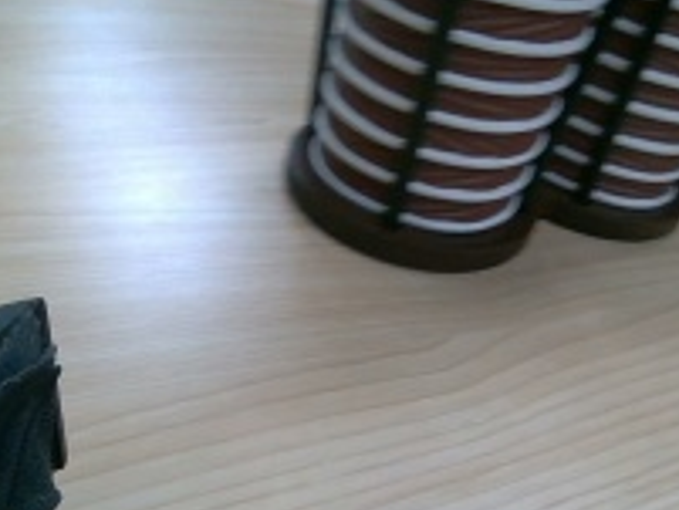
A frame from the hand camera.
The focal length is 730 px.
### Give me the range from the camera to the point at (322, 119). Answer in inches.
11.2 inches

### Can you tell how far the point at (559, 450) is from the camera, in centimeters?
21.1 centimeters

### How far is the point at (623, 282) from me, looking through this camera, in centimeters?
29.5 centimeters

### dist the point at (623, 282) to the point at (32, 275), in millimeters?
221 millimeters

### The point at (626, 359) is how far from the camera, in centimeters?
25.4 centimeters

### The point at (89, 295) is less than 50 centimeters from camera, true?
Yes

